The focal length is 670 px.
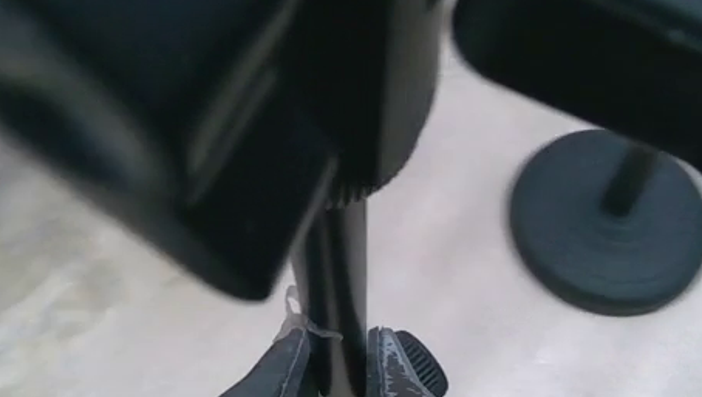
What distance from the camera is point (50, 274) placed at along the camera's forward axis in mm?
363

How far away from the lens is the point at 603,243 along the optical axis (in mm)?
342

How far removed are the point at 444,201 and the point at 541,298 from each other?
3.00 inches

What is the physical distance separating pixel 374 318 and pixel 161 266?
4.68 inches

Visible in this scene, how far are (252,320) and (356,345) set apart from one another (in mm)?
229

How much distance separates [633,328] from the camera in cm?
33.2

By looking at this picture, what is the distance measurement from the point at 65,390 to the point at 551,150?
0.286m

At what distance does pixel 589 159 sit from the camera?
369 millimetres

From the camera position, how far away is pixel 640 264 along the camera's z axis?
1.104 feet

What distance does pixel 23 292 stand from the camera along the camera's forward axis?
358mm

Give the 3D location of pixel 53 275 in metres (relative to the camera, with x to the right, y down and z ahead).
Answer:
(-0.160, 0.042, 0.362)

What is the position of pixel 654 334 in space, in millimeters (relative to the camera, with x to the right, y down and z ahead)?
(155, 69, 330)

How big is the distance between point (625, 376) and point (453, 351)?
0.085 m

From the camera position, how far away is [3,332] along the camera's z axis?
34.7 centimetres

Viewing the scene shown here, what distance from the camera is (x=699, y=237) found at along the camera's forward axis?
0.344 meters

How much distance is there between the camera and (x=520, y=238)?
350 millimetres

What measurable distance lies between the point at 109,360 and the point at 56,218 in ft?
0.307

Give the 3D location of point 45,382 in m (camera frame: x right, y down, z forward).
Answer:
(-0.151, 0.092, 0.332)
